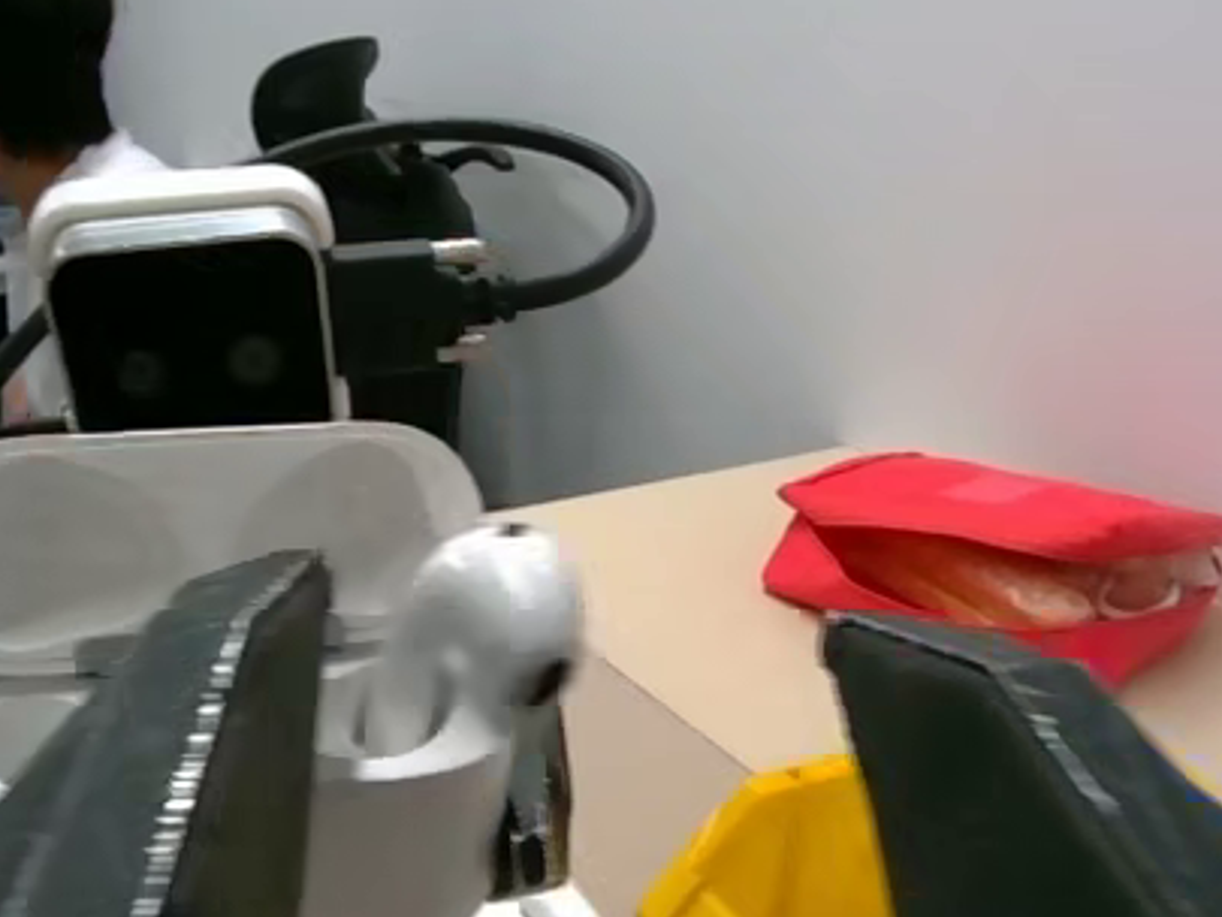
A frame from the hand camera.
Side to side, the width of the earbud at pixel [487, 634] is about 0.6 inches.
